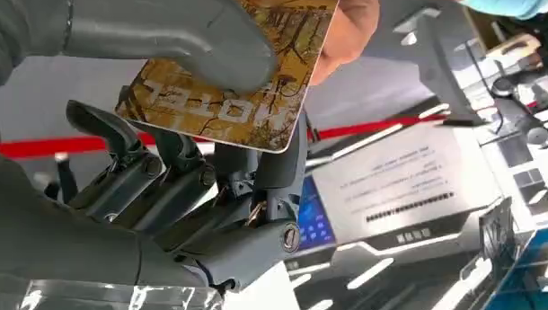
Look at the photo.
Prompt: Please tell me the depth of point x=490, y=25 as seen from the camera.
Response: Approximately 6.7 feet

Prompt: Do you think point x=324, y=266 or point x=430, y=57 is closer to the camera?
Response: Point x=430, y=57

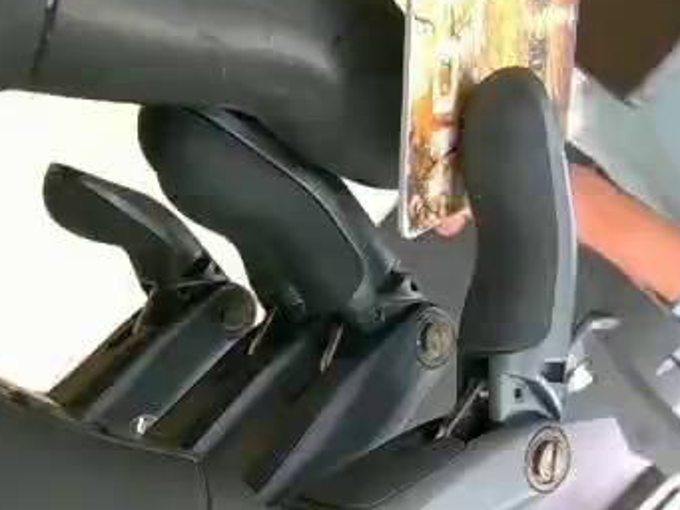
Prompt: Please tell me the depth of point x=42, y=315 as seen from the camera.
Response: Approximately 1.8 feet

Prompt: Do you think point x=42, y=345 or point x=54, y=112 is closer to the camera?
Response: Point x=54, y=112

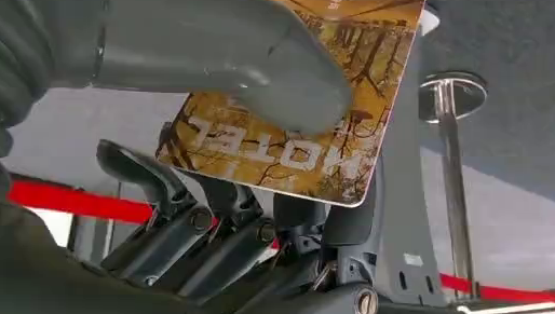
Prompt: Please tell me the depth of point x=411, y=91 as seen from the camera.
Response: Approximately 4.8 feet

Prompt: Do you think point x=422, y=253 or point x=410, y=131 is closer to the camera?
Response: Point x=422, y=253

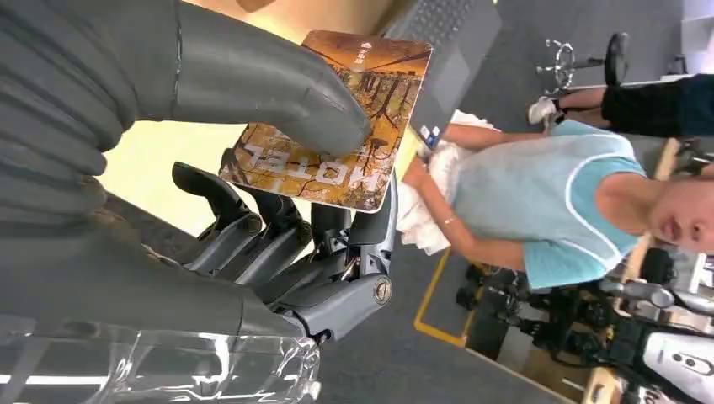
Prompt: Please tell me the depth of point x=161, y=162 as seen from the camera.
Response: Approximately 1.4 feet

Prompt: Do you think point x=416, y=171 or point x=522, y=295 is closer to the camera?
Response: Point x=416, y=171

